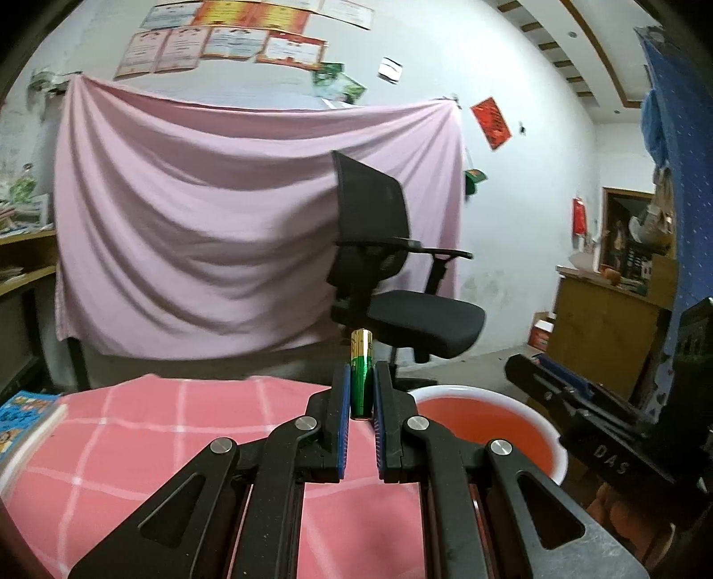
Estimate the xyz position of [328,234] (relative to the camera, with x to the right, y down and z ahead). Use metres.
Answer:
(-0.114, -0.258, 1.038)

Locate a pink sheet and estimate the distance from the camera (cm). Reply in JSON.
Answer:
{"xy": [201, 223], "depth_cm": 80.2}

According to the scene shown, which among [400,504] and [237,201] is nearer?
[400,504]

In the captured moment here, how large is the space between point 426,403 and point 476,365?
1.41 m

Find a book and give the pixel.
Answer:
[22, 414]

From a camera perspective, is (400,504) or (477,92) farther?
(477,92)

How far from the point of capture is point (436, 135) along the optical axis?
1150 millimetres

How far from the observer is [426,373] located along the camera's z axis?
1.49m

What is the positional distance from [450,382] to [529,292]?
1.15m

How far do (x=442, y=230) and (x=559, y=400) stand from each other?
130.4cm

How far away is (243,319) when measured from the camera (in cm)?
96.3

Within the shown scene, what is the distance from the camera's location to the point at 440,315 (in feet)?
2.61

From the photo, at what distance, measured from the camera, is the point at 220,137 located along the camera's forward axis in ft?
2.52

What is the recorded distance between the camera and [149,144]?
640 millimetres

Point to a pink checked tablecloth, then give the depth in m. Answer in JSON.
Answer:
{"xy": [147, 428], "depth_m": 0.206}

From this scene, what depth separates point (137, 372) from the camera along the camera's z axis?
836 millimetres

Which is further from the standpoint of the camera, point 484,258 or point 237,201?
point 484,258

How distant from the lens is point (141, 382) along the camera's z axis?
0.27 m

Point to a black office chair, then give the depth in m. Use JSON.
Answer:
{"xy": [423, 316], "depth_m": 0.773}

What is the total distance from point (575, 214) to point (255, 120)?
2.96 meters

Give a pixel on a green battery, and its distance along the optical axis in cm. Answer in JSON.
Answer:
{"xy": [361, 379], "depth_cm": 11.3}

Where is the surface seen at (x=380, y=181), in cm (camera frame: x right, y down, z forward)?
(9.2, -47.7, 101.8)
